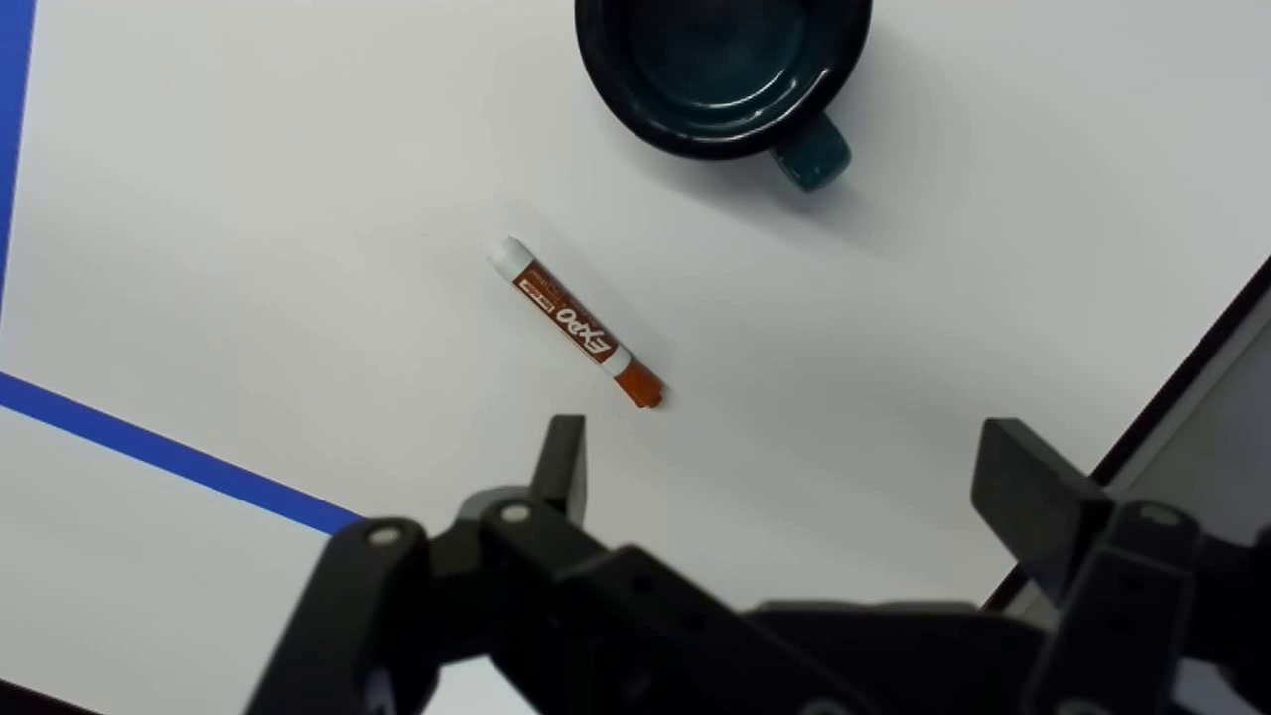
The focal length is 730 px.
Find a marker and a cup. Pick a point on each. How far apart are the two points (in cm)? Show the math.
Marker: at (509, 256), depth ≈ 37.1 cm
Cup: at (721, 72), depth ≈ 30.6 cm
Difference across the image ≈ 12.1 cm
Depth difference = 37.1 - 30.6 = 6.5 cm
Total distance = sqrt(difference across the image^2 + depth difference^2) = sqrt(12.1^2 + 6.5^2) = 13.7 cm
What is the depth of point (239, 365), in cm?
42.3
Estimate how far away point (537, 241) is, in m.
0.382
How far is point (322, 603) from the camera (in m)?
0.093
